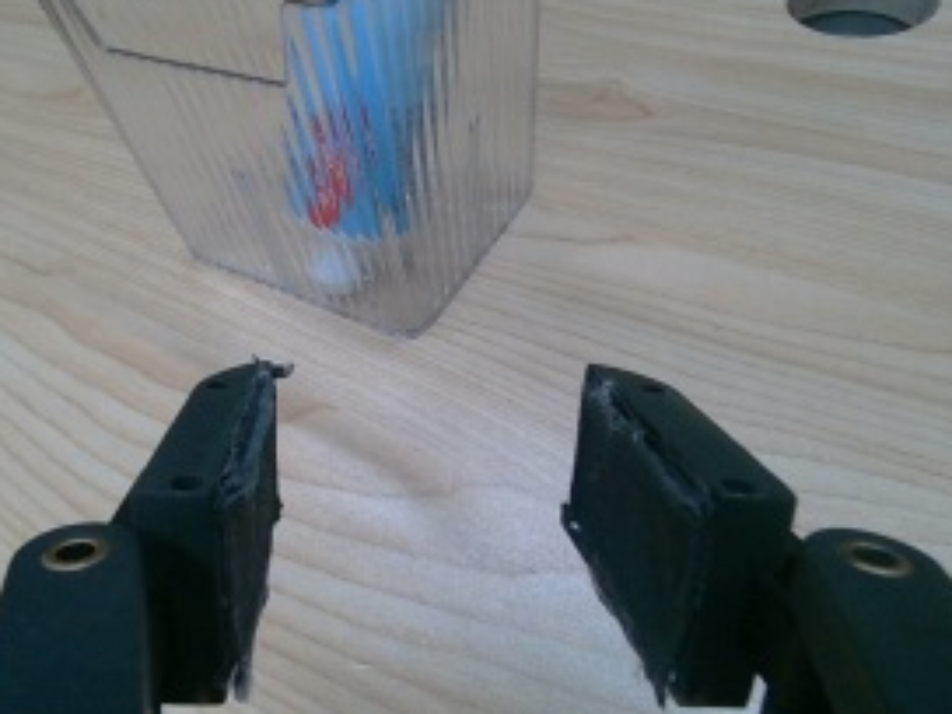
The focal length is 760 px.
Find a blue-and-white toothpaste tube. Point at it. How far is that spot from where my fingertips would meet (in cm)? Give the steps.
Where the fingertips would meet: at (426, 443), depth ≈ 11.2 cm
Blue-and-white toothpaste tube: at (358, 54), depth ≈ 15.3 cm
Ahead = object depth - fingertip depth = 15.3 - 11.2 = 4.1 cm
Right of the fingertips ≈ -1.0 cm
Down from the fingertips ≈ -7.6 cm
Distance = sqrt(ahead^2 + right^2 + down^2) = sqrt(4.1^2 + (-1.0)^2 + (-7.6)^2) = 8.7 cm
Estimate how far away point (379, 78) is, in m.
0.160
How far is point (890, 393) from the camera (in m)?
0.188
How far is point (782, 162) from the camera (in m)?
0.242
